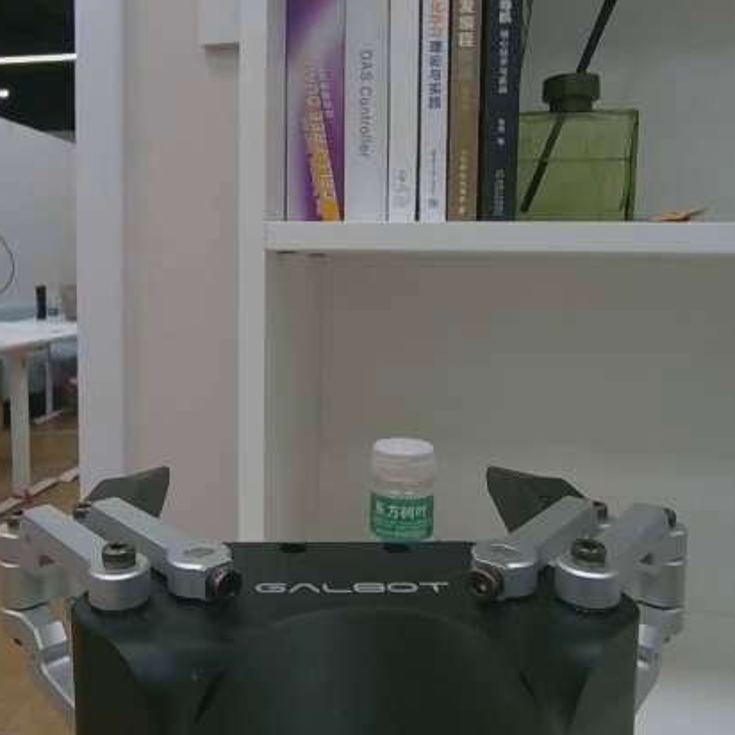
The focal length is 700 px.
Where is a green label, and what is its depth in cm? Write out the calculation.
Location: (400, 520)
Endpoints: (369, 516), (431, 520)
Apparent size = √((431 − 369)² + (520 − 516)²) = 62 px
Actual size ≈ 3.9 cm
Depth = focal length × actual size ÷ apparent size = 700 × 3.9 ÷ 62 = 44.0 cm
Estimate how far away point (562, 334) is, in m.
0.65
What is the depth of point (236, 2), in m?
0.69
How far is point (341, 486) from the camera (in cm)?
70.3
